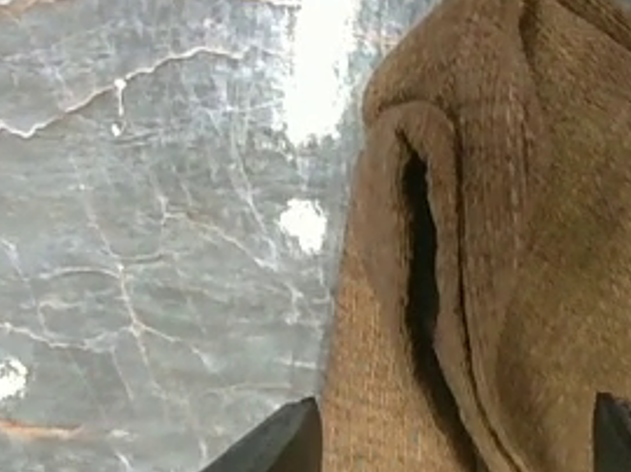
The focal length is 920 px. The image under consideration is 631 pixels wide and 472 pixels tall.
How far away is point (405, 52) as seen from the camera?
16.3 centimetres

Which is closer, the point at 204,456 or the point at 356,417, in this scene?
the point at 356,417

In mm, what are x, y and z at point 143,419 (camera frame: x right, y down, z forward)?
(-40, 44, 223)

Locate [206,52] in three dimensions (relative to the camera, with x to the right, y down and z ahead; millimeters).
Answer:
(-19, -34, 179)

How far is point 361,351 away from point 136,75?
69 millimetres

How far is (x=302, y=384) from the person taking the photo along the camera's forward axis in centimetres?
20.7

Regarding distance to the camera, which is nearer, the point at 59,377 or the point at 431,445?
the point at 431,445

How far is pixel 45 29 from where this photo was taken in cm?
18.6

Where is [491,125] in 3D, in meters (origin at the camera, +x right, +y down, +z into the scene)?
(0.029, -0.018, 0.151)

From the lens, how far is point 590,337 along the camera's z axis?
0.571 feet

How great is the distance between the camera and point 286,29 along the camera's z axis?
17.3cm

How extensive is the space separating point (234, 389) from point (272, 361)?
0.013 m

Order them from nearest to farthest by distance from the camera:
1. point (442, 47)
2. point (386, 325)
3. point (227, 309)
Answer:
point (442, 47), point (386, 325), point (227, 309)

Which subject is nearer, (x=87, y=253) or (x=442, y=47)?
(x=442, y=47)

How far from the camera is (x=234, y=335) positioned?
20.6cm

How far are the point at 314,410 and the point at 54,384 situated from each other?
0.334ft

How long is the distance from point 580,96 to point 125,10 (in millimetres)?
85

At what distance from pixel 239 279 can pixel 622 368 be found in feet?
0.269

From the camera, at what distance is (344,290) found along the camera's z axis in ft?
0.618

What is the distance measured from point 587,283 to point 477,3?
0.184 ft

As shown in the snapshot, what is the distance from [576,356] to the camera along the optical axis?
0.580ft

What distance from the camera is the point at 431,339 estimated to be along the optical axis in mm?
177

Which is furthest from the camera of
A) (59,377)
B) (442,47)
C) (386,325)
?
(59,377)
